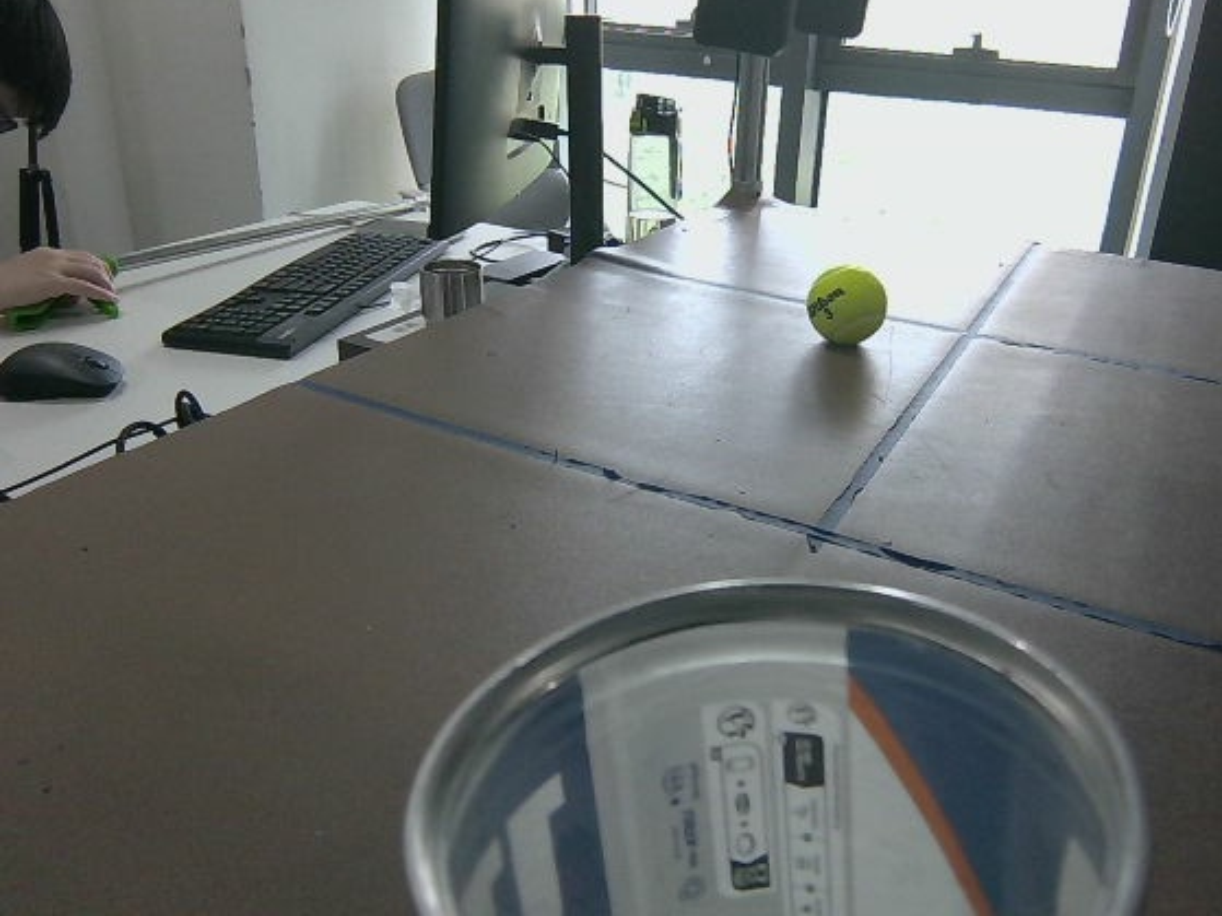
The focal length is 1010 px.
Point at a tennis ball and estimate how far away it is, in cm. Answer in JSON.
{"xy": [847, 302], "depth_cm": 84.1}
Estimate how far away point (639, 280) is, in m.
1.01
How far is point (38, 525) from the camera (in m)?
0.54
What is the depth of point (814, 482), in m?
0.64
